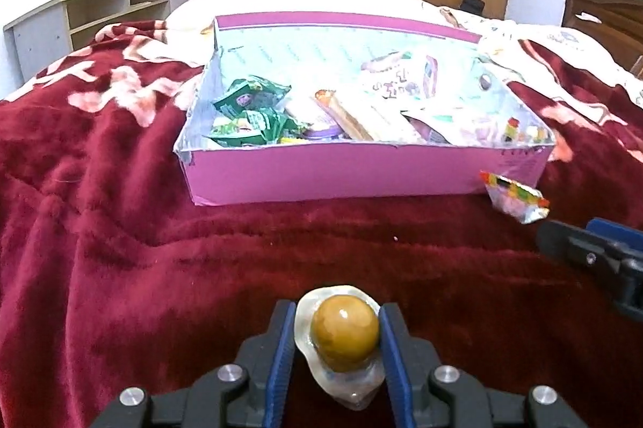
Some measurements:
> Could you estimate how far the box near (316, 50) is from the camera? In millimeters, please. Number only.
289
> Width of the egg near (346, 330) please. In millimeters, please. Number only.
24
> Work out which of the blanket near (83, 277) and the egg near (346, 330) is closer to the camera.
egg
> how far is it the egg near (346, 330) to the blanket near (83, 277)
In millimeters, please. Number only.
142
